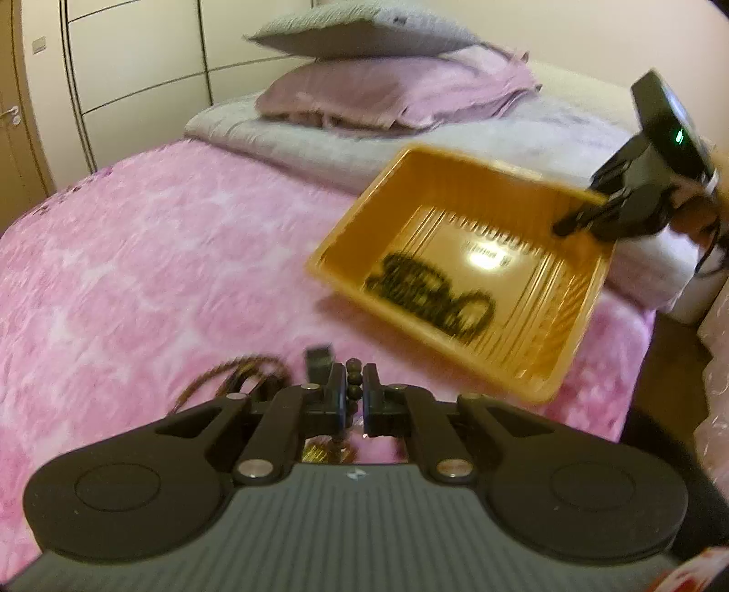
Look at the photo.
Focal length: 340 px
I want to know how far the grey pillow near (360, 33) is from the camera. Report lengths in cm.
The grey pillow near (360, 33) sits about 47.7 centimetres away.
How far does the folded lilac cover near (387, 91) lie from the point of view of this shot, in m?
Estimated at 0.522 metres.
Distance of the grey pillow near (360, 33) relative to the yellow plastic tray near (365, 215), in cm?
Approximately 38.4 centimetres.
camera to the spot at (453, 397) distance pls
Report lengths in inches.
Around 10.3 inches.
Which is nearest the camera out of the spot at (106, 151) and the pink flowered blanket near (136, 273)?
It looks like the pink flowered blanket near (136, 273) is nearer.
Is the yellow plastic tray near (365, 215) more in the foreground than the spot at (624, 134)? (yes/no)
Yes.
